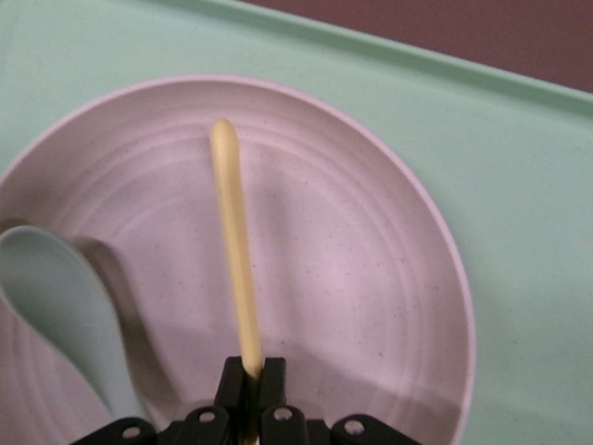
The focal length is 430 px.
Q1. Give the depth of the round pale beige-pink plate located at (371, 278) relative to the camera. (in mm) Reply in plain English.
A1. It's roughly 178 mm from the lens.

Q2. How far away does the muted teal spoon located at (55, 295) sit from the point where this was shot, in mm? Reply in plain English.
A2. Roughly 166 mm.

Q3. In this picture, how far from the camera is the point located at (235, 245), in mm? Reply in plain English.
A3. Roughly 152 mm.

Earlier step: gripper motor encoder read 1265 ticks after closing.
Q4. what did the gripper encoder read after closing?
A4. It read 1265 ticks.

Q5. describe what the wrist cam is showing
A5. A black gripper holds a thin pale yellow utensil handle over a pink plate that has a grey-green spoon on it, all on a mint green tray.

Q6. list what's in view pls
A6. A pink plate, a grey-green spoon, a yellow stick-like handle, a mint green tray and black gripper jaws.

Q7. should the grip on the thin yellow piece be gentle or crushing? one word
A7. Gentle

Q8. Which is closer to where the photo was taken from, the surface at (492, 66) or the surface at (456, 389)? Reply in plain English.
A8. I'd say the surface at (456, 389).

